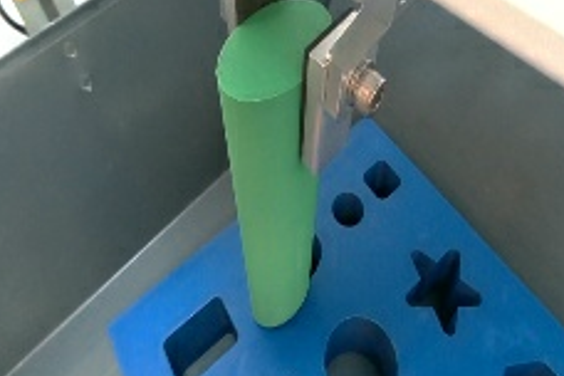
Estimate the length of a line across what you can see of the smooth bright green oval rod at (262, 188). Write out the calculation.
Real size ≈ 14.7 cm
Endpoints: (253, 314), (277, 3)
Apparent size = √((277 − 253)² + (314 − 3)²) = 312 px
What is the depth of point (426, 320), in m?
0.238
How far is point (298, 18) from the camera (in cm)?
12.9
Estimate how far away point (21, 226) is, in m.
0.270
